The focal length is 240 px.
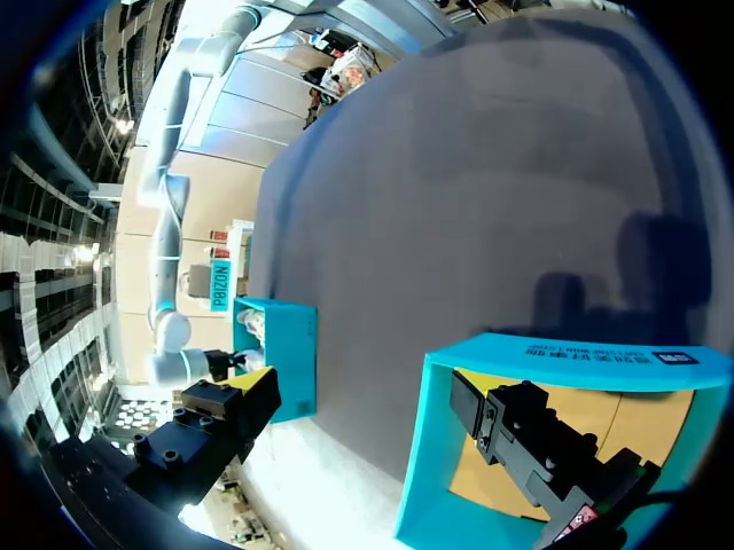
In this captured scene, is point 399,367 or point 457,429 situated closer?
point 457,429

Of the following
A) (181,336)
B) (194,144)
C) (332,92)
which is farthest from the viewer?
(332,92)

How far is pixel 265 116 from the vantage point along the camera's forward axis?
6.617 ft

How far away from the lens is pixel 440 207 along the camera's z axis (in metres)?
0.356

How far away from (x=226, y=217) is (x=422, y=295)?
89.09 inches

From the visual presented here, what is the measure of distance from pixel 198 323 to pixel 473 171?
2692 millimetres

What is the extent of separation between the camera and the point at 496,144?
0.282 metres

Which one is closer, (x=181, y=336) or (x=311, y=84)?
(x=181, y=336)

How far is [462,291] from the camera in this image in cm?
32.3

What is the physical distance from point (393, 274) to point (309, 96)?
119.10 inches

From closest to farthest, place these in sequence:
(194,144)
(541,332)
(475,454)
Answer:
(541,332) → (475,454) → (194,144)

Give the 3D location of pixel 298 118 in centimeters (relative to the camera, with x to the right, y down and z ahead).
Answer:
(-77.1, -189.6, 229.3)

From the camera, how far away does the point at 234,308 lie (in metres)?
0.760

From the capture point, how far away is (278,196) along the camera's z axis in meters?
0.880

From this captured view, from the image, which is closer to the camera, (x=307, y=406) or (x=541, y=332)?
(x=541, y=332)

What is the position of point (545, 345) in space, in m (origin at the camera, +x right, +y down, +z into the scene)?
(0.190, 0.068, 0.197)

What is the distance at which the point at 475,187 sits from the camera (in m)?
0.312

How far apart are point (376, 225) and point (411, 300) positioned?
0.165 metres

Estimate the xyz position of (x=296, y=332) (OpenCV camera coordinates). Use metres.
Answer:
(-0.163, 0.124, 0.555)

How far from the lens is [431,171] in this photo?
37.0 cm

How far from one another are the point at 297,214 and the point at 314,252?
18.3cm

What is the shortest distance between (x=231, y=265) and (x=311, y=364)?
1462 mm

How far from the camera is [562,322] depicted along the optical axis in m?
0.215
